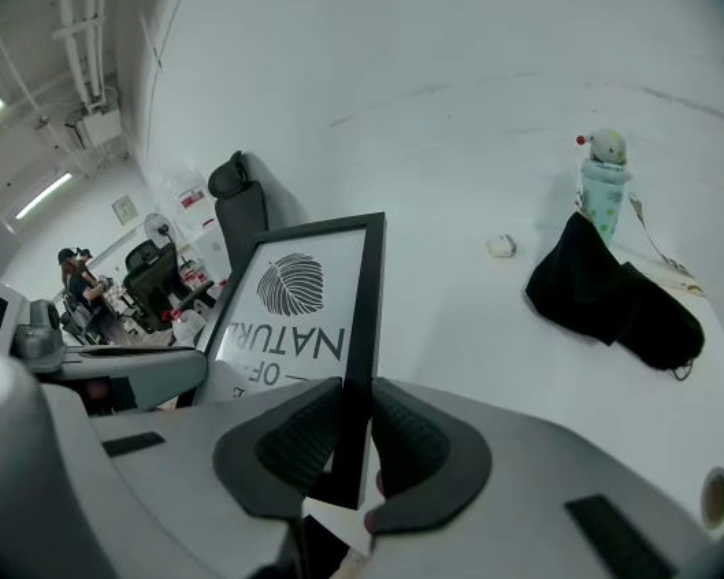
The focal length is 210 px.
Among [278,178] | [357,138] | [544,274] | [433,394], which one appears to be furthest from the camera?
[278,178]

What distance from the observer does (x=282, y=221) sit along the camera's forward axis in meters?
0.939

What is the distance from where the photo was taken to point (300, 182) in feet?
2.331

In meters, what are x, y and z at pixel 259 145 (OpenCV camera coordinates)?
(-0.424, -0.592, 0.685)

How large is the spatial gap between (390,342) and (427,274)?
15.8 cm

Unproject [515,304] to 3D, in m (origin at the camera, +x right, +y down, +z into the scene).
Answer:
(0.227, 0.024, 0.267)

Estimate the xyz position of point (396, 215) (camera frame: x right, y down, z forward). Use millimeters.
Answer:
(104, -222, 594)

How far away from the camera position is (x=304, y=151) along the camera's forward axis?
0.604 meters

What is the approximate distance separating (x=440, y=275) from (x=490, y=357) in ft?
0.572

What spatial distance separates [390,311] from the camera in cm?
33.1

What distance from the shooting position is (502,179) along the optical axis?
1.230ft

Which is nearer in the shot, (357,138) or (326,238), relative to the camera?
(326,238)

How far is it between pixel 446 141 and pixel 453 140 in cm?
1.6

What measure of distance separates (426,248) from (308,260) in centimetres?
34.3

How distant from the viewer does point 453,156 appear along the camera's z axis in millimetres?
402

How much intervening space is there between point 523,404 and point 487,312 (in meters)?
0.134

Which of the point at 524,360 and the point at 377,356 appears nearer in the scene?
the point at 377,356

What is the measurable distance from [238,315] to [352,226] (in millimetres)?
118

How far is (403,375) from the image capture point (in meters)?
0.244

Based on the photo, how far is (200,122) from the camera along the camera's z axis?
2.503 ft

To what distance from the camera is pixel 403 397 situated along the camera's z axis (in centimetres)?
8.6

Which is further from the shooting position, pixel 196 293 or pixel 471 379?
pixel 196 293

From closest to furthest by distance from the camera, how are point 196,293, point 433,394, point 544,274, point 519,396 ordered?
point 433,394
point 519,396
point 544,274
point 196,293
